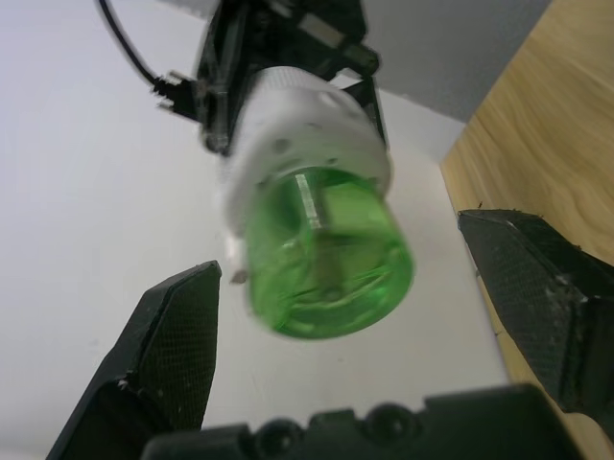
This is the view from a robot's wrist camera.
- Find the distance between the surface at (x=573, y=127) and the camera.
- Its depth is about 34.7 centimeters.
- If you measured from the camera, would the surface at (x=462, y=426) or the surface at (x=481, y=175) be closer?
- It looks like the surface at (x=462, y=426) is nearer.
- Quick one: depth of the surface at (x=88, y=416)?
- It's 6.3 centimeters away.
